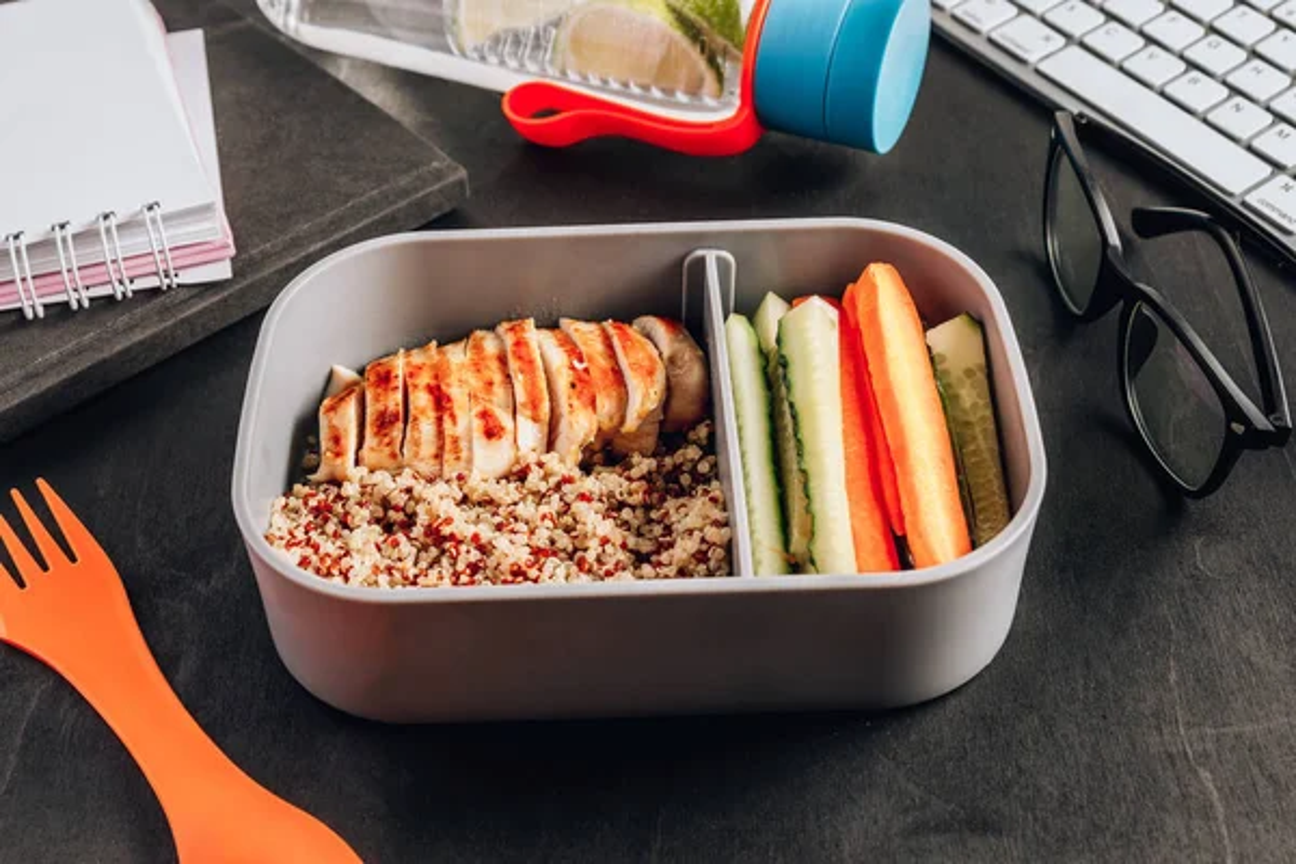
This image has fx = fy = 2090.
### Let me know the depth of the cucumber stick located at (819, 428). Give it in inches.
approx. 20 inches

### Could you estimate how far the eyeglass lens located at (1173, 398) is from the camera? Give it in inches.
approx. 22 inches

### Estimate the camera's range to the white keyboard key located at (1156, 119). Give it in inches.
approx. 26 inches

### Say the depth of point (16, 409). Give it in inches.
approx. 22 inches

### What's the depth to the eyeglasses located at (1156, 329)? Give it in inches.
approx. 22 inches

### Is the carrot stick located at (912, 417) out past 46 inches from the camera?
no

